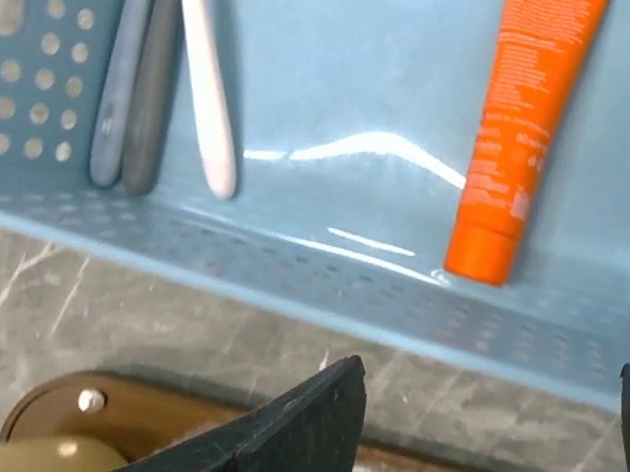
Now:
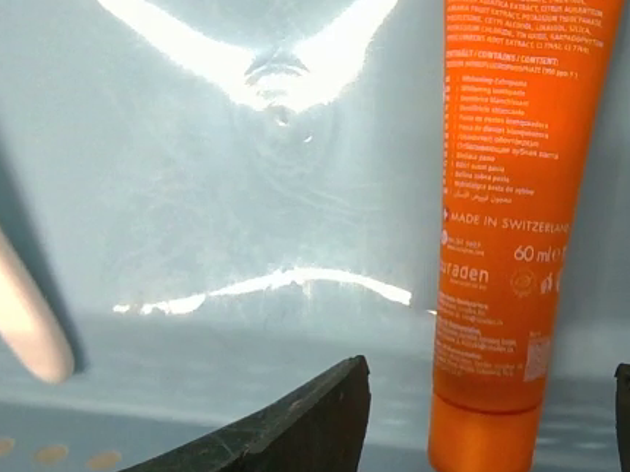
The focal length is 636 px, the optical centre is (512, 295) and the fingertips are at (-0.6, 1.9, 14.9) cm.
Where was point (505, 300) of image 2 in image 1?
[507, 162]
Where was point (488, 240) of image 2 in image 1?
[504, 128]
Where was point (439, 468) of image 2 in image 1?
[449, 268]
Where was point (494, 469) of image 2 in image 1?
[484, 269]
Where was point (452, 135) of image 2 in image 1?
[495, 73]
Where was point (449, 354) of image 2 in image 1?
[469, 193]
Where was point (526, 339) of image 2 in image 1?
[515, 189]
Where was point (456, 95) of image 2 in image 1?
[501, 53]
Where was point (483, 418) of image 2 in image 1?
[482, 232]
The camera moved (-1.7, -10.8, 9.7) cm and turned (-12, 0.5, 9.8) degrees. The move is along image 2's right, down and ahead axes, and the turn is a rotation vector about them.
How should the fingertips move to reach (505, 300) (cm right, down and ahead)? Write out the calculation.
Same point in image 1: (507, 162)
Lens distortion: small
Without the rotation = (507, 162) rotated by (12, -0.5, -9.8) degrees = (465, 19)
Disparity in y = 19 - 300 = -281 px
Pixels from centre = 19 - 295 = -276 px
Depth = (focal length · move down - pixels from centre · move ahead) / disparity = (636 · (-10.8) - (-276) · 9.7) / (-281) = (-6868.8 - (-2677.2)) / (-281) = -4191.6 / (-281) = 14.9 cm
Right of the camera = (x - centre x) · depth / focal length = (505 - 512) · 14.9 / 636 = -0.2 cm
Down from the camera = (y - centre y) · depth / focal length = (300 - 295) · 14.9 / 636 = 0.1 cm
From the fingertips = (right, down, depth) - fingertips = (-0.2, 0.1, 14.9) - (-0.6, 1.9, 14.9) = (0.4, -1.8, 0.0) cm
If I closed now, would that point be between the fingertips? maybe
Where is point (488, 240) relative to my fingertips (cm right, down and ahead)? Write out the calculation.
Same point in image 1: (504, 128)
Lens distortion: small
Without the rotation = (504, 128) rotated by (12, -0.5, -9.8) degrees = (455, -20)
Disparity in y = -20 - 240 = -260 px
Pixels from centre = -20 - 295 = -315 px
Depth = (focal length · move down - pixels from centre · move ahead) / disparity = (636 · (-10.8) - (-315) · 9.7) / (-260) = (-6868.8 - (-3055.5)) / (-260) = -3813.3 / (-260) = 14.7 cm
Right of the camera = (x - centre x) · depth / focal length = (488 - 512) · 14.7 / 636 = -0.6 cm
Down from the camera = (y - centre y) · depth / focal length = (240 - 295) · 14.7 / 636 = -1.3 cm
From the fingertips = (right, down, depth) - fingertips = (-0.6, -1.3, 14.7) - (-0.6, 1.9, 14.9) = (0.0, -3.2, -0.2) cm
If I closed now, would that point be between the fingertips? no
